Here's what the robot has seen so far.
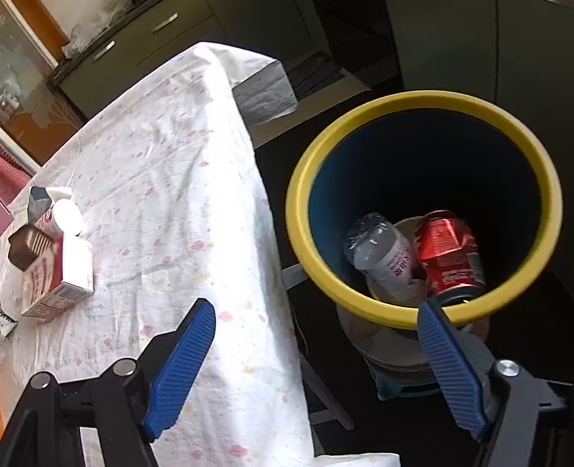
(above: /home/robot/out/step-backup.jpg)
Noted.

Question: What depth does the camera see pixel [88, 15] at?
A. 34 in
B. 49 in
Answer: B.

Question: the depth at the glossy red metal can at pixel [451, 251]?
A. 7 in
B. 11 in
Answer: B.

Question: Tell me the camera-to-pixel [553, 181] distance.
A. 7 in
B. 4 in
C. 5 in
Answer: A.

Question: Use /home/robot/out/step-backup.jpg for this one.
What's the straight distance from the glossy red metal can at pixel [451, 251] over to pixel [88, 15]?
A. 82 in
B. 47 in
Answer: A.

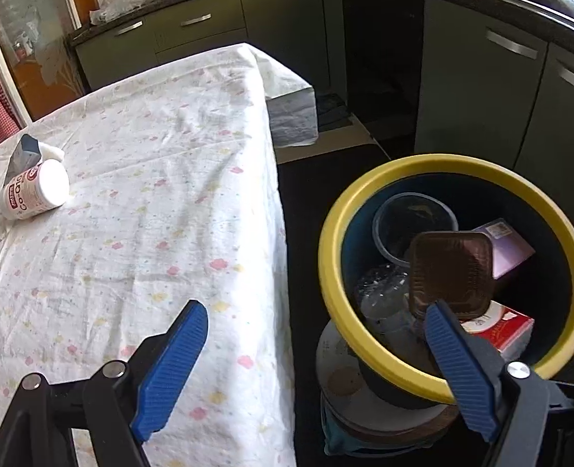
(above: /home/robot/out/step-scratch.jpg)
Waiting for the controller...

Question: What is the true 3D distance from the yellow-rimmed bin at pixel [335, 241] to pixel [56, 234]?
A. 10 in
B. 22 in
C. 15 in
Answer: A.

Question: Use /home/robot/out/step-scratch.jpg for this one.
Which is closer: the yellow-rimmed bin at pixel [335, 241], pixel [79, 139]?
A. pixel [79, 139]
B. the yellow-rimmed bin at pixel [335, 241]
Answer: B.

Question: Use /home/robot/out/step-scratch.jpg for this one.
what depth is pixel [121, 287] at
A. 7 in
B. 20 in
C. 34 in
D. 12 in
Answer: A.

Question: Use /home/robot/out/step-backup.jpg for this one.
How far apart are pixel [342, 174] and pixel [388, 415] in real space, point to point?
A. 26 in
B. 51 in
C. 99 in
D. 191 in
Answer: A.

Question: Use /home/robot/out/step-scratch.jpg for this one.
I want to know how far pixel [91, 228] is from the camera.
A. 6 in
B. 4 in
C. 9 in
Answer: C.

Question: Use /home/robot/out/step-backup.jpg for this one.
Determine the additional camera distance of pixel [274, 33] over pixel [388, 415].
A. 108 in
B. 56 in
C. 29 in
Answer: C.

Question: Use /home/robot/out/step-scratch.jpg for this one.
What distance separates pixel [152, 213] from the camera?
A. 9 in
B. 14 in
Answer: A.

